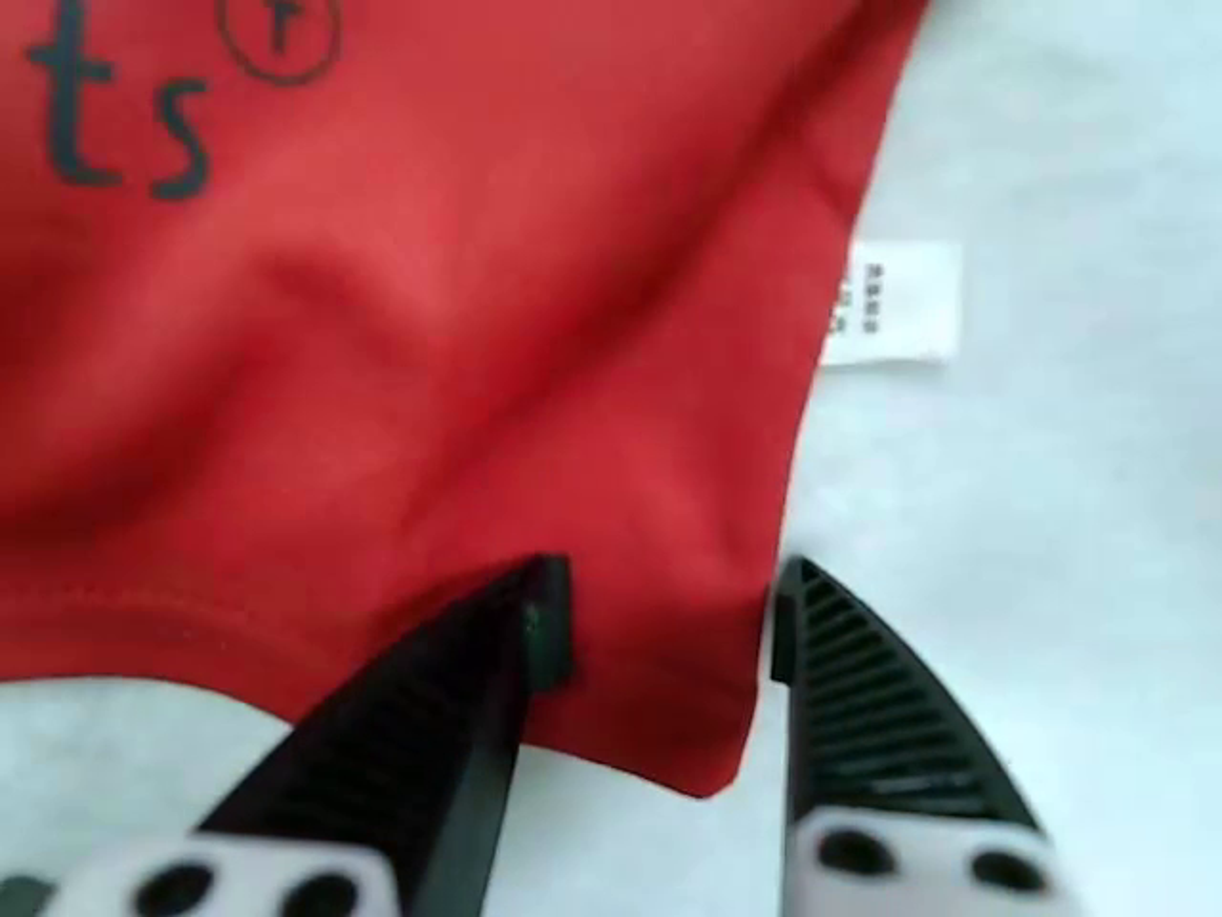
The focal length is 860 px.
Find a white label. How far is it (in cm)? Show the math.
Pixel: (888, 302)
Edges: (837, 303), (963, 303)
Size in pixels = 963 - 837 = 126 px
Real size ≈ 1.6 cm
Distance = focal length · real size / size in pixels = 860 · 1.6 / 126 = 10.9 cm
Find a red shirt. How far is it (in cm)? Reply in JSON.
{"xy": [421, 342], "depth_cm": 11.5}
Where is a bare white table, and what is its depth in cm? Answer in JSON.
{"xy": [1070, 478], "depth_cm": 11.7}
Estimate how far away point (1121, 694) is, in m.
0.13
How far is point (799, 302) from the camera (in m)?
0.12
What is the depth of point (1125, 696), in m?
0.13
